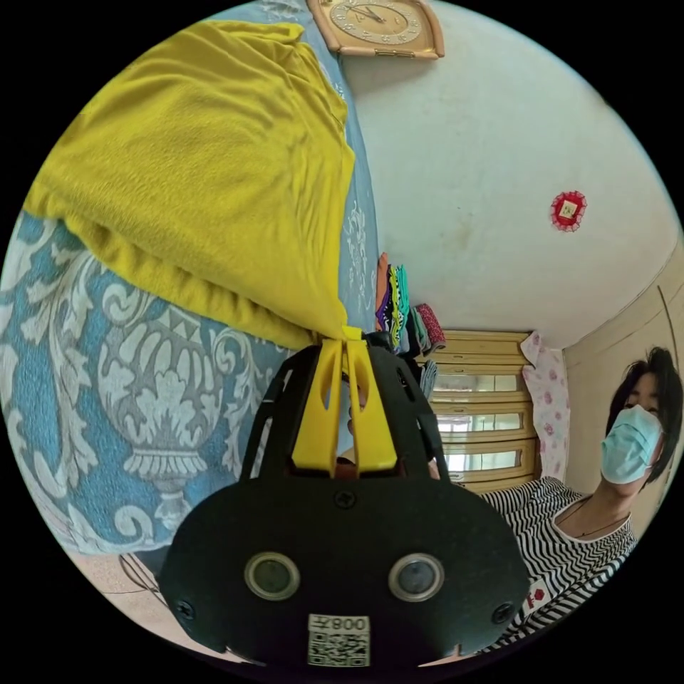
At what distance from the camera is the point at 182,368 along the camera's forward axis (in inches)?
3.96

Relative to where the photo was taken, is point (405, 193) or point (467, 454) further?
point (467, 454)

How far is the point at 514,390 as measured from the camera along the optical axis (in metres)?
1.928

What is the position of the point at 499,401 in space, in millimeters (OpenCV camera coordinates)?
(1907, 658, 1945)

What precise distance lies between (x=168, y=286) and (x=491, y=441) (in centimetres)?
280.6

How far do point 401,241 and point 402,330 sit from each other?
642 millimetres

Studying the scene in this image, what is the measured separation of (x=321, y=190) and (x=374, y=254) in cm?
95.8

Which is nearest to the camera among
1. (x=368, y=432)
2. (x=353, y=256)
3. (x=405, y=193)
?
(x=368, y=432)

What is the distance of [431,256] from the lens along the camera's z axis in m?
1.361

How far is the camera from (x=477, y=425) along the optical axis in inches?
77.21

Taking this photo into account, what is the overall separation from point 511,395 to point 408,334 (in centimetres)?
166.0

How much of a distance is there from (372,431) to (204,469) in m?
0.123

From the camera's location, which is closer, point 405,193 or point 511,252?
point 405,193

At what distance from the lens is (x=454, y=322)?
2250mm

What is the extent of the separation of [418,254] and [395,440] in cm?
159.5

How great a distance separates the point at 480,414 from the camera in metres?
1.969

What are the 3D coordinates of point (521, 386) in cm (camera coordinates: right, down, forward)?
(226.8, 49.7, 190.7)

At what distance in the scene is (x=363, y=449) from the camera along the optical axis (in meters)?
0.066

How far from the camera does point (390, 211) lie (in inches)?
41.91

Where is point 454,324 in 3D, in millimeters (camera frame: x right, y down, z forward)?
(1414, -290, 2300)

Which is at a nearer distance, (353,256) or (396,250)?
(353,256)

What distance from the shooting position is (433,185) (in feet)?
2.741

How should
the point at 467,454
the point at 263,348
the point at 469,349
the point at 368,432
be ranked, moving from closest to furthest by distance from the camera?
the point at 368,432, the point at 263,348, the point at 467,454, the point at 469,349
